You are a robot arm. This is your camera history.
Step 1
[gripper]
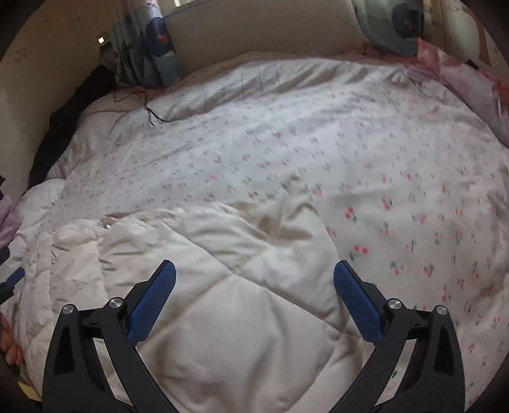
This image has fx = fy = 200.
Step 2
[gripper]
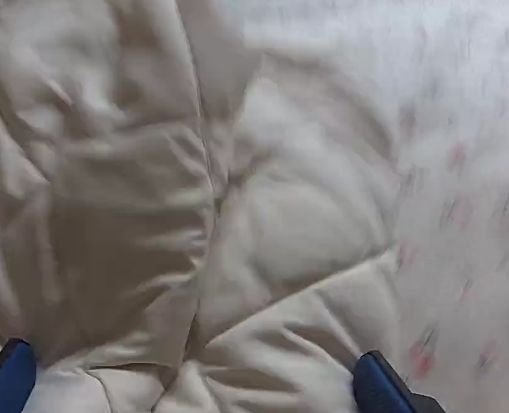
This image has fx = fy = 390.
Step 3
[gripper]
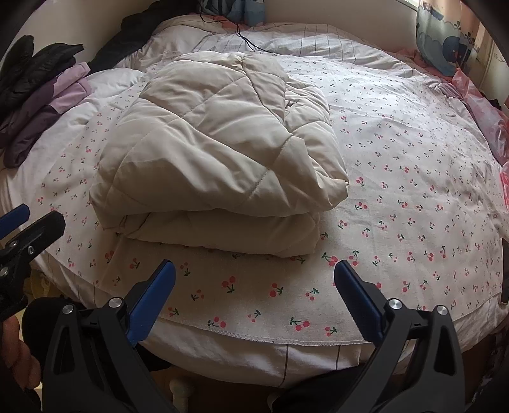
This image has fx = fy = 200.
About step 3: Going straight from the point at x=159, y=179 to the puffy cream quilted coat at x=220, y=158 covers 47 millimeters.
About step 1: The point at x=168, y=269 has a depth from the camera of 110 millimeters.
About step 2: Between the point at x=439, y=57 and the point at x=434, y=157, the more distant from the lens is the point at x=439, y=57.
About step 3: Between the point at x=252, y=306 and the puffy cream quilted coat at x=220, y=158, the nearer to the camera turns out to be the puffy cream quilted coat at x=220, y=158.
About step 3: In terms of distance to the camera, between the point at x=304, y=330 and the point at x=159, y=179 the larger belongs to the point at x=304, y=330.
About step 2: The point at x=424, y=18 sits 259 millimeters from the camera.
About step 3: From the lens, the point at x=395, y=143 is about 283 millimeters away.
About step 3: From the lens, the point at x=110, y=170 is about 130 millimeters away.
